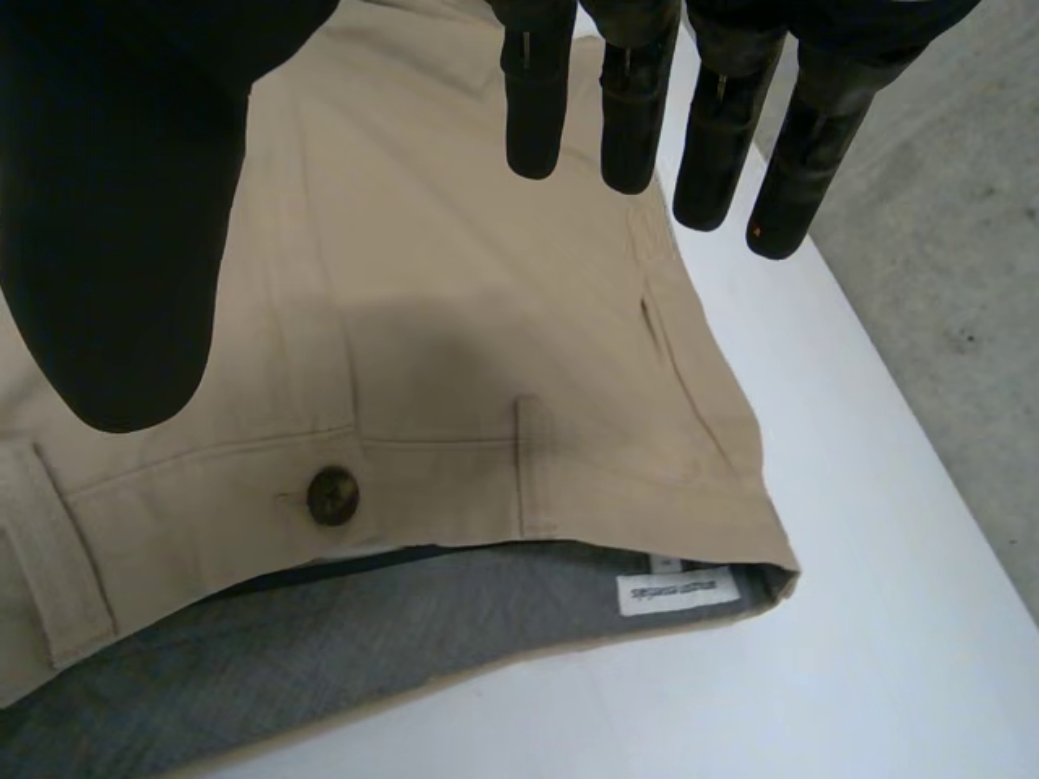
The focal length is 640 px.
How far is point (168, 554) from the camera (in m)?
0.189
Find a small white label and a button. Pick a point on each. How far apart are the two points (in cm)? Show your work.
Small white label: pixel (655, 593), depth ≈ 29.5 cm
Button: pixel (333, 494), depth ≈ 22.6 cm
Difference across the image ≈ 14.1 cm
Depth difference = 29.5 − 22.6 = 6.9 cm
Straight-line distance = √(difference across the image² + depth difference²) = √(14.1² + 6.9²) = 15.7 cm
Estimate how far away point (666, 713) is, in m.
0.269
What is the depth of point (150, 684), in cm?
17.3
